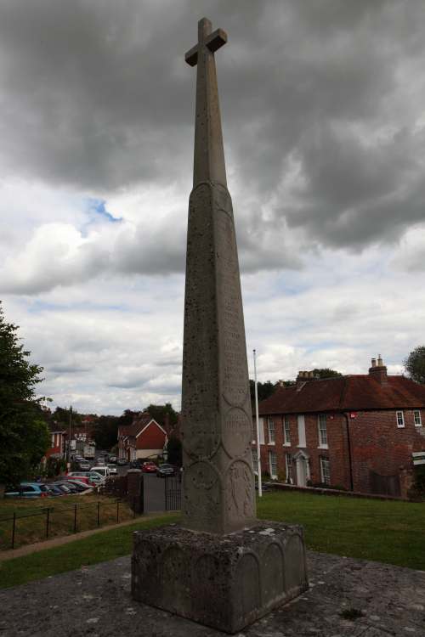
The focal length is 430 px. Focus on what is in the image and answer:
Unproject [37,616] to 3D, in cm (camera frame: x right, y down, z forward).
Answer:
(-181, 309, 445)

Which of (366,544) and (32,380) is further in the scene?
(32,380)

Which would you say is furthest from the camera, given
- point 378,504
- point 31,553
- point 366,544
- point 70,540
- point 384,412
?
point 384,412

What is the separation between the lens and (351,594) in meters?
4.78

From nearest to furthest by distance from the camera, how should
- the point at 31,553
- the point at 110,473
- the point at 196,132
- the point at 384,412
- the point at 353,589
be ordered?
1. the point at 353,589
2. the point at 196,132
3. the point at 31,553
4. the point at 384,412
5. the point at 110,473

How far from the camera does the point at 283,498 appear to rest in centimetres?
1941

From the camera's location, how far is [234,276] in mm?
5508

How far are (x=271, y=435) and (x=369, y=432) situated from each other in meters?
8.72

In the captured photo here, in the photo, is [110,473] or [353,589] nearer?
[353,589]

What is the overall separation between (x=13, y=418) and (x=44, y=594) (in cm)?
1241

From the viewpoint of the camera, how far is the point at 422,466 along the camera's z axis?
23.7 meters

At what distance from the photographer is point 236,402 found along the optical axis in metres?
5.04

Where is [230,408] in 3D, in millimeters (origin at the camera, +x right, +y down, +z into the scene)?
(210, 1043, 4941)

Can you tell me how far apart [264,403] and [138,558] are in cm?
3149

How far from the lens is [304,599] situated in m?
4.64

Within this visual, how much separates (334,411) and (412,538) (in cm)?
1851

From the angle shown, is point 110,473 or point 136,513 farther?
point 110,473

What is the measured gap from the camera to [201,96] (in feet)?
19.5

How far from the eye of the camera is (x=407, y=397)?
93.6 feet

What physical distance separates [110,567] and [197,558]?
276cm

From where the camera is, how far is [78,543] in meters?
11.1

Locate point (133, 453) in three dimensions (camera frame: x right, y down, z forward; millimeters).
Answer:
(-12770, 22020, 69688)

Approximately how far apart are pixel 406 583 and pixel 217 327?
3815 millimetres
